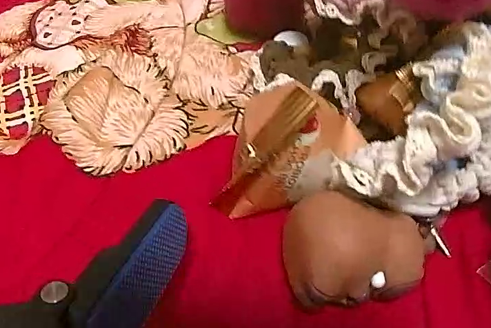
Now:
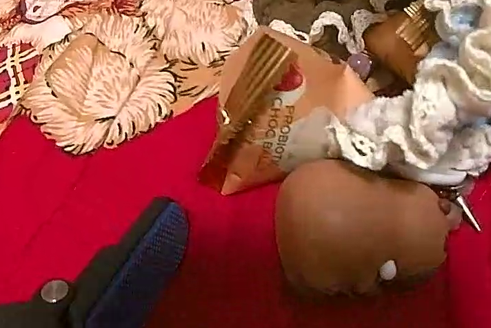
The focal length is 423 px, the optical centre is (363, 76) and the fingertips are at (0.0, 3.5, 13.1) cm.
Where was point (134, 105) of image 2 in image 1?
[150, 136]
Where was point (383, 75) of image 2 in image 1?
[370, 127]
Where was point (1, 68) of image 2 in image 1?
[14, 87]
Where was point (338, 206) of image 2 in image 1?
[341, 226]
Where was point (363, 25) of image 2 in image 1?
[355, 84]
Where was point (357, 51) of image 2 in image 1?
[349, 105]
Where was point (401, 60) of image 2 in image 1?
[389, 115]
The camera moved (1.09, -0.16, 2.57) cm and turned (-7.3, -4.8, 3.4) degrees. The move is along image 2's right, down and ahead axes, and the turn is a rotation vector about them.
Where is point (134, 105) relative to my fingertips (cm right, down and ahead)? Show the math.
In image 1: (150, 136)
Lens distortion: large, but it has little effect on this depth
With the camera's turn undone = (150, 136) rotated by (7.3, 4.8, -3.4) degrees = (197, 91)
Parallax in x = 197 - 134 = 63 px
Pixels from centre = 197 - 363 = -166 px
Depth = (focal length · move right - pixels from centre · move ahead) / parallax = (423 · 1.09 - (-166) · 2.57) / 63 = (461.07 - (-426.62)) / 63 = 887.69 / 63 = 14.1 cm
Right of the camera ≈ -8.6 cm
Down from the camera ≈ 1.1 cm
From the fingertips = (right, down, depth) - fingertips = (-8.6, 1.1, 14.1) - (0.0, 3.5, 13.1) = (-8.6, -2.4, 1.0) cm
If I closed now, would that point be between the fingertips? no
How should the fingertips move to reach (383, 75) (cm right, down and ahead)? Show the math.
In image 1: (370, 127)
Lens distortion: small
With the camera's turn undone = (370, 127) rotated by (7.3, 4.8, -3.4) degrees = (407, 71)
Parallax in x = 407 - 383 = 24 px
Pixels from centre = 407 - 363 = 44 px
Depth = (focal length · move right - pixels from centre · move ahead) / parallax = (423 · 1.09 - 44 · 2.57) / 24 = (461.07 - 113.08) / 24 = 347.99 / 24 = 14.5 cm
Right of the camera = (x - centre x) · depth / focal length = (383 - 363) · 14.5 / 423 = 0.7 cm
Down from the camera = (y - centre y) · depth / focal length = (75 - 76) · 14.5 / 423 = 0.0 cm
From the fingertips = (right, down, depth) - fingertips = (0.7, 0.0, 14.5) - (0.0, 3.5, 13.1) = (0.7, -3.5, 1.4) cm
If I closed now, would that point be between the fingertips? no
